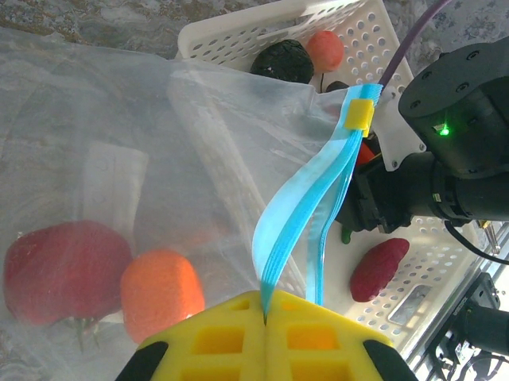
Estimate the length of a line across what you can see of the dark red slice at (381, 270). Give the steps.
Actual size ≈ 3.9 cm
Edges: (363, 258), (392, 278)
Size in the image = √((392 - 363)² + (278 - 258)²) = 35 px
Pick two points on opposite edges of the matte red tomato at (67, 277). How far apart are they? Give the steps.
Actual size ≈ 6.8 cm
Edges: (61, 224), (72, 316)
Size in the image = √((72 - 61)² + (316 - 224)²) = 93 px
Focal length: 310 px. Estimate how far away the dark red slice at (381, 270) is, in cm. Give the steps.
Depth = focal length × actual size / size in the image = 310 × 3.9 / 35 = 34.5 cm
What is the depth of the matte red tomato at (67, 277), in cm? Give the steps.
Depth = focal length × actual size / size in the image = 310 × 6.8 / 93 = 22.7 cm
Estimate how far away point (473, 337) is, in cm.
45.7
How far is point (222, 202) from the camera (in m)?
0.31
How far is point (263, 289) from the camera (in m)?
0.08
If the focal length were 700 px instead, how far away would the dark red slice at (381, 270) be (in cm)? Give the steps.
Depth = focal length × actual size / size in the image = 700 × 3.9 / 35 = 78.0 cm
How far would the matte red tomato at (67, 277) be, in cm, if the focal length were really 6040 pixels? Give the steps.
Depth = focal length × actual size / size in the image = 6040 × 6.8 / 93 = 441.6 cm
